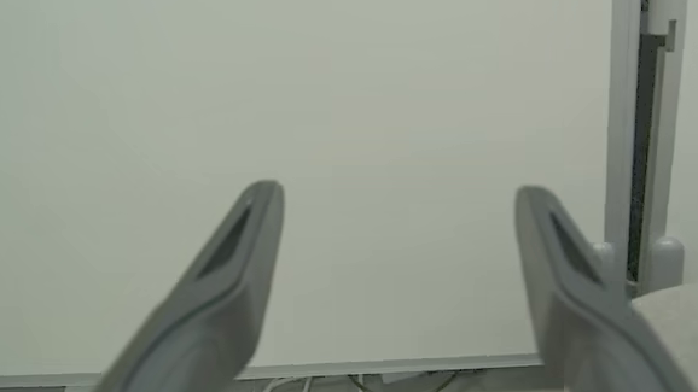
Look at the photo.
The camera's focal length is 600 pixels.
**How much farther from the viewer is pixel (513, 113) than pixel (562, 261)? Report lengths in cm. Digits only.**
56.4

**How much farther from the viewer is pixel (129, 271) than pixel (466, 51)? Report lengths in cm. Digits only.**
16.9

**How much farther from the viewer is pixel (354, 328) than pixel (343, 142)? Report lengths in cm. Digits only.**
10.4

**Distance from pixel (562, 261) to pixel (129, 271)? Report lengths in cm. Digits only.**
78.3

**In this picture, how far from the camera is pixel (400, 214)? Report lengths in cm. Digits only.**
71.7

